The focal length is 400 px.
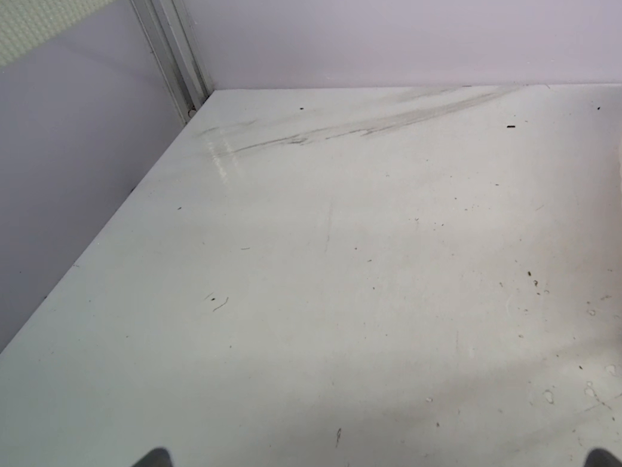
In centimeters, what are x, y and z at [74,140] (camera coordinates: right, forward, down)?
(-17.5, 35.0, -6.6)

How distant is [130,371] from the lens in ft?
0.769

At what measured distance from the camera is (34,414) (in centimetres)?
23.1

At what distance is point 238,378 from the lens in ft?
0.704

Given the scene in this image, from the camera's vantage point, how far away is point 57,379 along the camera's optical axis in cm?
24.3

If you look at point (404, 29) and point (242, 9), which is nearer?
point (404, 29)

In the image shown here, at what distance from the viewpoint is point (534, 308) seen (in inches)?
7.69

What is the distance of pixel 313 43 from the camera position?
1.381 ft

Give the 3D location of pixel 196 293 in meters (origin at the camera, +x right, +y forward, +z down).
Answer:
(-0.066, 0.263, 0.035)

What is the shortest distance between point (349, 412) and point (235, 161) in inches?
9.06

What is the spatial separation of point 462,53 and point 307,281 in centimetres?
27.5

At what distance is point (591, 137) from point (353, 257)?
205 mm

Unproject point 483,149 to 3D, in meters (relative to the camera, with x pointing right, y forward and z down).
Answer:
(0.134, 0.295, -0.061)

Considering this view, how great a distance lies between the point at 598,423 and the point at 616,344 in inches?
1.59

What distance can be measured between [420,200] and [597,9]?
0.786 ft

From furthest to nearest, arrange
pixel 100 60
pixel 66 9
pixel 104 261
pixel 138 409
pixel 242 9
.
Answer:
pixel 242 9 > pixel 100 60 > pixel 104 261 > pixel 138 409 > pixel 66 9

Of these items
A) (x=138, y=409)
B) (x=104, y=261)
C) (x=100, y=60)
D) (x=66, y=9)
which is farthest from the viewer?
(x=100, y=60)

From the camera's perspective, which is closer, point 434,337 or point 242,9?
point 434,337

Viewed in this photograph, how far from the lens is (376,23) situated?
387 mm

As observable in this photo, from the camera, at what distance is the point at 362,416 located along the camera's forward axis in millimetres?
183

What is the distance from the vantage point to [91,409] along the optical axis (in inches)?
8.85

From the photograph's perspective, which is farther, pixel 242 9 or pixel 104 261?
pixel 242 9

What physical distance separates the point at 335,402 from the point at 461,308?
80 mm
